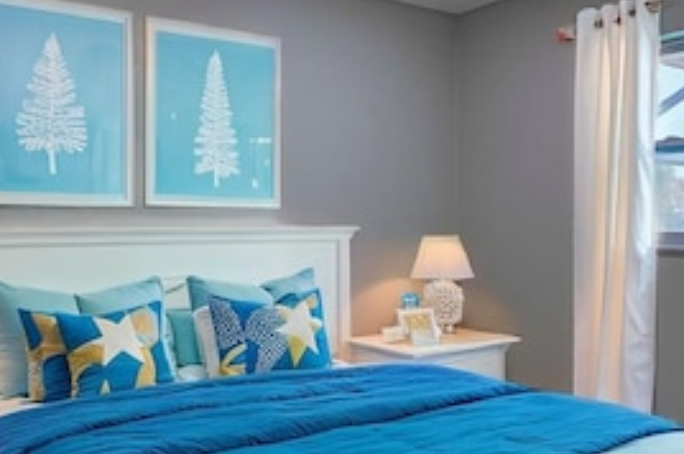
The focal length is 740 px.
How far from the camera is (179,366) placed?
122 inches

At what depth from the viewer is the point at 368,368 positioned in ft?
9.74

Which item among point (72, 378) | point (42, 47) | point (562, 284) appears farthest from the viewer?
point (562, 284)

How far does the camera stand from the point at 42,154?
3178mm

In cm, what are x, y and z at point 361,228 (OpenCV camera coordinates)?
(10, 1, 430)

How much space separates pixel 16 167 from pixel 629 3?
9.80ft

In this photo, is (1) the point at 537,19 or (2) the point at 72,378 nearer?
(2) the point at 72,378

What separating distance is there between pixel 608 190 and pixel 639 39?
74cm

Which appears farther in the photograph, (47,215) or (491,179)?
(491,179)

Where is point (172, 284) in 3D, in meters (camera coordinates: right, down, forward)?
(-0.80, 0.27, 3.39)

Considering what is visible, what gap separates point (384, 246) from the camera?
174 inches

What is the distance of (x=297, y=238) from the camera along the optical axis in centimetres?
390

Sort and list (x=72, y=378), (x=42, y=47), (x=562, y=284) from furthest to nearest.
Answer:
(x=562, y=284) > (x=42, y=47) > (x=72, y=378)

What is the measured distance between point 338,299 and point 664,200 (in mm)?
1735

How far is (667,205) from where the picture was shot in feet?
12.4

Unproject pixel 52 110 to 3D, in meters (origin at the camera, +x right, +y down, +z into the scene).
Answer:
(-1.30, -0.52, 3.20)

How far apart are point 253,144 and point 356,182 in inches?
28.5

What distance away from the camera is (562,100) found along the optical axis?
4.11 meters

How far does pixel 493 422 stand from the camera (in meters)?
2.25

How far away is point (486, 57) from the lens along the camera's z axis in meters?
4.57

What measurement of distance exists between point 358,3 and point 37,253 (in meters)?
2.32

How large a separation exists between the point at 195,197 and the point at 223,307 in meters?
0.79

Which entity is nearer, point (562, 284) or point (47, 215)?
point (47, 215)
